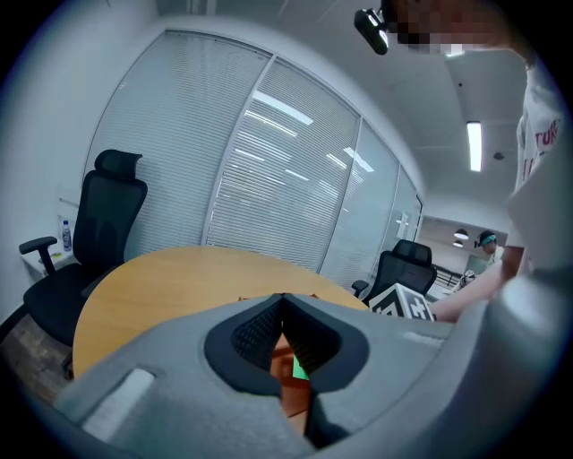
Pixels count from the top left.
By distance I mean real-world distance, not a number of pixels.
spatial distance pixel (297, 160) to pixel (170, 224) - 106cm.
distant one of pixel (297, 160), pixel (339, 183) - Pixel (339, 183).
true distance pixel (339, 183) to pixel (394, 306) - 130cm.
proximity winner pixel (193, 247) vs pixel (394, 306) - Pixel (394, 306).
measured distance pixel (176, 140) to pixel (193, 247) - 72cm.
